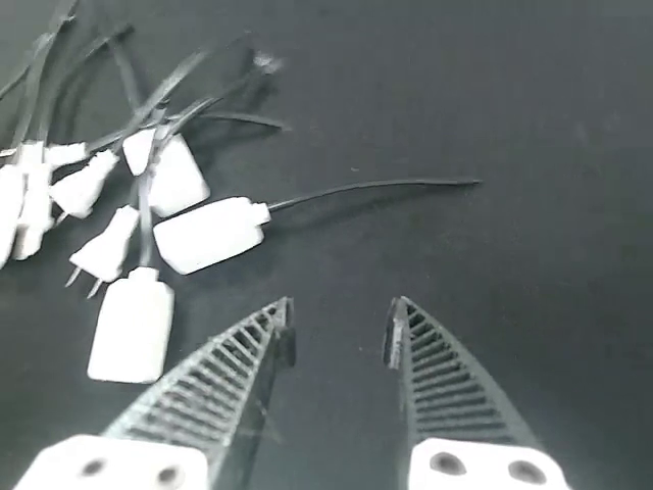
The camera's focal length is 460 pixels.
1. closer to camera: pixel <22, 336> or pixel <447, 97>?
Pixel <22, 336>
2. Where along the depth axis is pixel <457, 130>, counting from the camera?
Approx. 278 millimetres
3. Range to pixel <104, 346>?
Approx. 223 millimetres
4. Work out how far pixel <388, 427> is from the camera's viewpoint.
Approx. 229 millimetres
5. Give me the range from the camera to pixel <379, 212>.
Approx. 263 millimetres
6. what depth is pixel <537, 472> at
Approx. 76 millimetres
